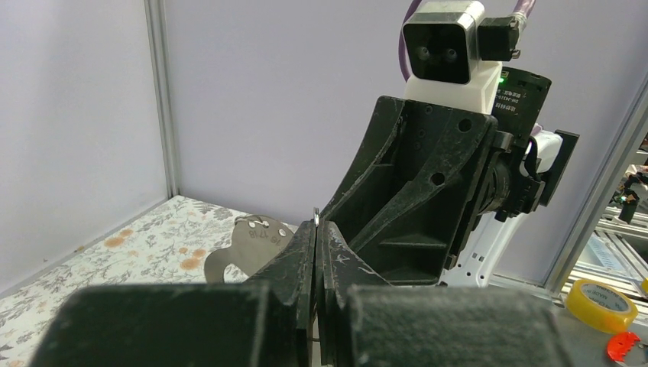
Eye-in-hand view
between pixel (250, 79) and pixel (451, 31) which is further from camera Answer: Pixel (250, 79).
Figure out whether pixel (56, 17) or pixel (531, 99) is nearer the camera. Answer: Pixel (531, 99).
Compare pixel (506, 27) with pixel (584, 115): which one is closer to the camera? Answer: Pixel (506, 27).
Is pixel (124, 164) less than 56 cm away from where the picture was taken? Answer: No.
